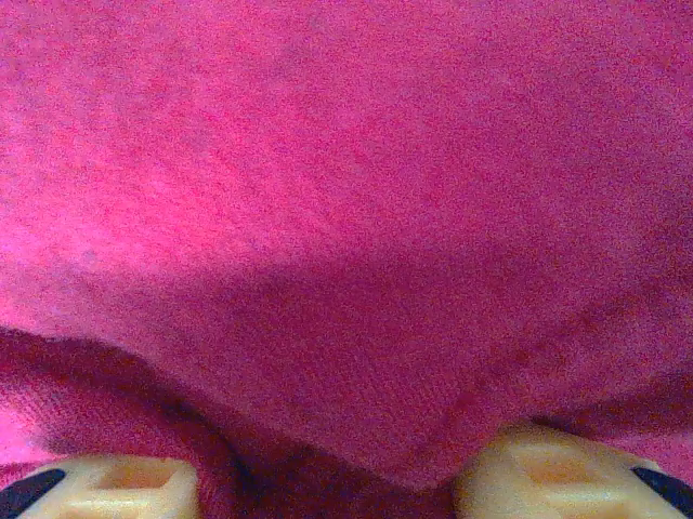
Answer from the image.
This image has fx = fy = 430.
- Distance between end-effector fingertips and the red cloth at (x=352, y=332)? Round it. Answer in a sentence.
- Distance is 4 cm.
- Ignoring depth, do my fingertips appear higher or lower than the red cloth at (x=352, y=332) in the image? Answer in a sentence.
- In the image, the fingertips appear lower than the red cloth at (x=352, y=332).
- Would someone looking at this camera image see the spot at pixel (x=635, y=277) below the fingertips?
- No.
